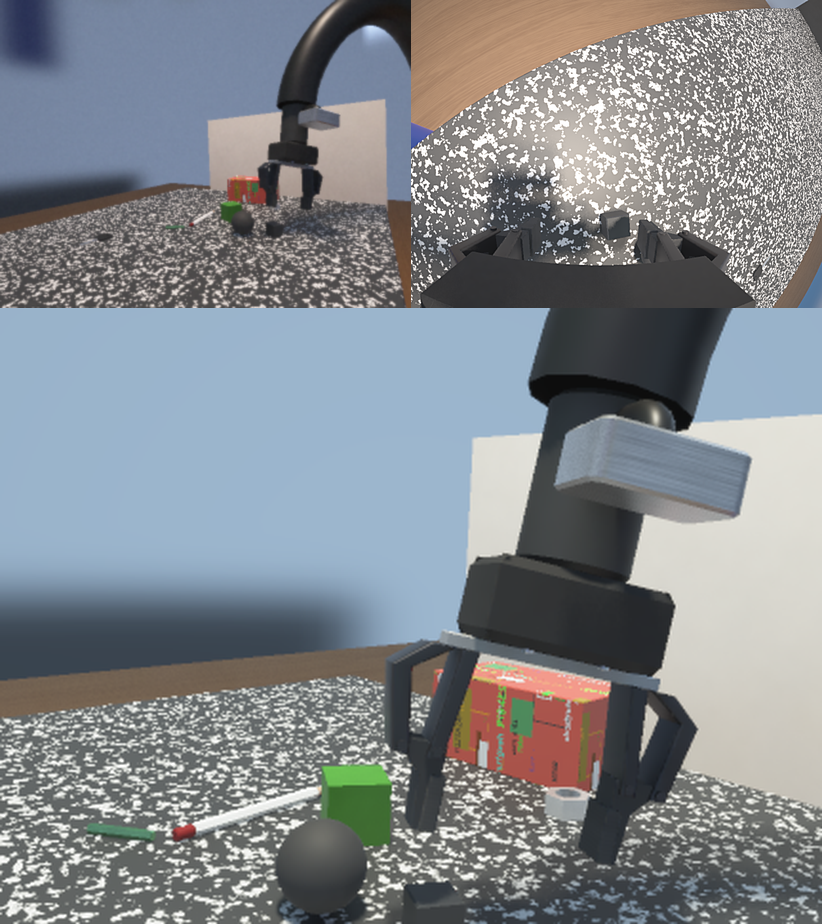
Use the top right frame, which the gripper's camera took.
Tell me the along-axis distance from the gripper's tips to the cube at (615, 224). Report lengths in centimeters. 3.0 cm
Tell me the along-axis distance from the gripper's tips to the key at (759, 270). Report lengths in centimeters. 9.4 cm
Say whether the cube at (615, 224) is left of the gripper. no
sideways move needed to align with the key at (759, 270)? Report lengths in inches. right 12.1 in
